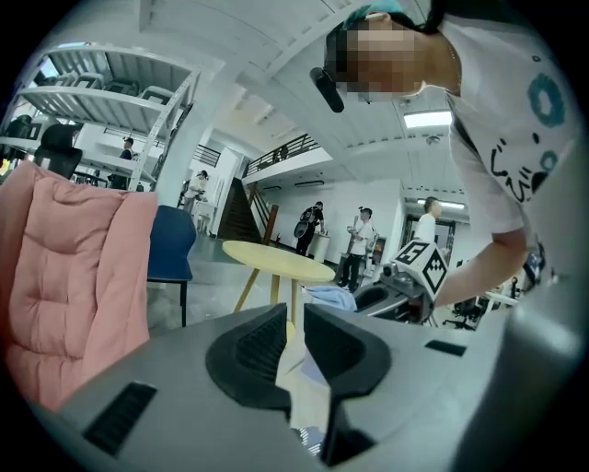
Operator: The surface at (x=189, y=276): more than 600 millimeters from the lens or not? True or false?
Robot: true
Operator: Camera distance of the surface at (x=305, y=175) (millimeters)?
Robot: 4333 millimeters from the camera.
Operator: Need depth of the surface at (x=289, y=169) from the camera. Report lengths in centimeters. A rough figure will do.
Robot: The surface at (x=289, y=169) sits about 386 centimeters away.
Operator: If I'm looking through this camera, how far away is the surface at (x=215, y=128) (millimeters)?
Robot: It's about 5068 millimeters away.
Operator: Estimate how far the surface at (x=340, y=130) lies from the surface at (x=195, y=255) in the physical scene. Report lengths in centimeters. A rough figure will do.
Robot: Estimated: 306 centimeters.
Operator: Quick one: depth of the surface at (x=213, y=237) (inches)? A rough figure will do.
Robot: 121 inches or so.
